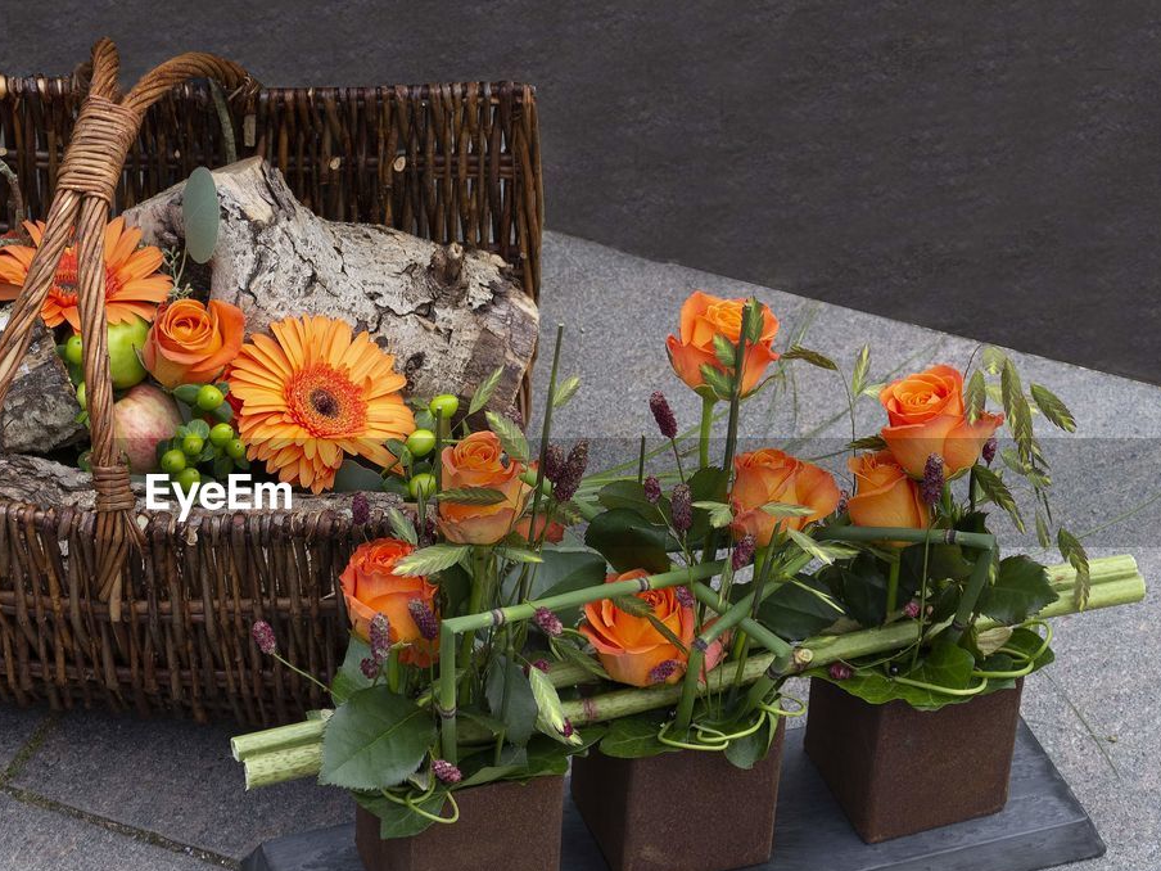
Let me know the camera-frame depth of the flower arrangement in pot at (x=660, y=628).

119 centimetres or so.

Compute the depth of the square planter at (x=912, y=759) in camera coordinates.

The square planter at (x=912, y=759) sits about 132 centimetres away.

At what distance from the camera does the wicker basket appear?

Roughly 136 centimetres.

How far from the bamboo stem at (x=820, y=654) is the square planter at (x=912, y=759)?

Somewhere around 10 centimetres.

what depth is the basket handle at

134 centimetres, roughly.

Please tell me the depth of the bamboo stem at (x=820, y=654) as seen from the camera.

Roughly 127 centimetres.

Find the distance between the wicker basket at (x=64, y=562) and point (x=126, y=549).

I get 5 centimetres.

